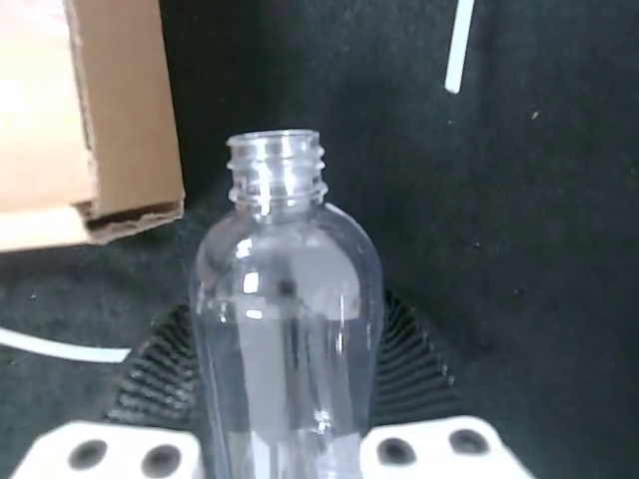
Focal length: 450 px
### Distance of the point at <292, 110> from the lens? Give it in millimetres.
130 mm

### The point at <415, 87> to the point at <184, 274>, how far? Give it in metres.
0.088 m

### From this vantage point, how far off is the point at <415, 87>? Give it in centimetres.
12.6 cm

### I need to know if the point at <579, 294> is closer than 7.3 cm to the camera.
no

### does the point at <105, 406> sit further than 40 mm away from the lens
yes

